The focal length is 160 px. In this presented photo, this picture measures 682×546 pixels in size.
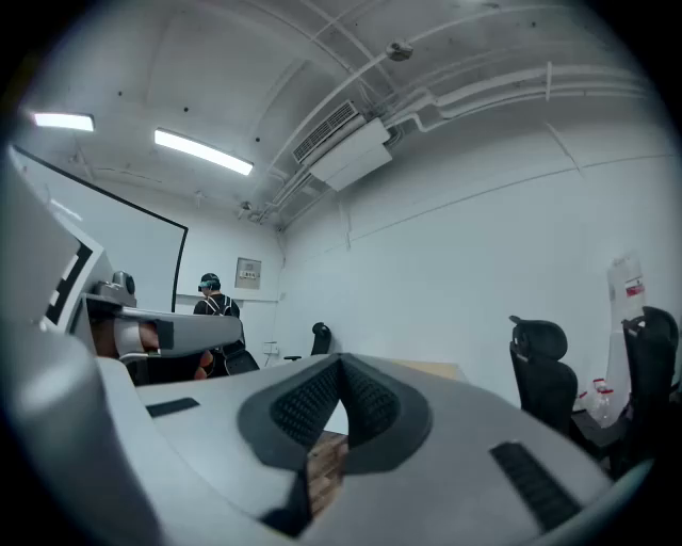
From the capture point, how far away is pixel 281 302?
10.417 ft

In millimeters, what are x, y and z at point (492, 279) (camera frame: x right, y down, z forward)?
(1226, 60, 1046)

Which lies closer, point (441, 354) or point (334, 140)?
point (441, 354)

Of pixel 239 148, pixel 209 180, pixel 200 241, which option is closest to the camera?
pixel 239 148

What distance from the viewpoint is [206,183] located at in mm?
2097

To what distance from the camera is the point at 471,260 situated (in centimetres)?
118.6

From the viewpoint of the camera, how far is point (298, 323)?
8.840ft

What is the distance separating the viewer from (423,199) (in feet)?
5.08

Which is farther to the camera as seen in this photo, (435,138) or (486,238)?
(435,138)

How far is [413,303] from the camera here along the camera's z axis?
1.49m

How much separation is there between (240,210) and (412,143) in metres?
3.24

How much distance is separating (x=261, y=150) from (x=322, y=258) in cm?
190.8

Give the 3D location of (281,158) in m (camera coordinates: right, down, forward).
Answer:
(-0.925, -1.705, 2.019)

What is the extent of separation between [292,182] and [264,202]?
35.51 inches

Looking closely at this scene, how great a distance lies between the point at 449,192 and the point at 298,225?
2.71 metres

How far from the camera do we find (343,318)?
2.06 metres

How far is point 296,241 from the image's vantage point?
10.311 feet

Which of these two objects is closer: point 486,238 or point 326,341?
point 486,238

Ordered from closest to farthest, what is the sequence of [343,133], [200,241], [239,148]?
1. [343,133]
2. [239,148]
3. [200,241]

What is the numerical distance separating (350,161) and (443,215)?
4.047 ft

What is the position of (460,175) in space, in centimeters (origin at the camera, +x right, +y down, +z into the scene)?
(119.5, -99.5, 128.4)

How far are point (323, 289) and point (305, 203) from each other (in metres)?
1.75

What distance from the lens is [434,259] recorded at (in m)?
1.42
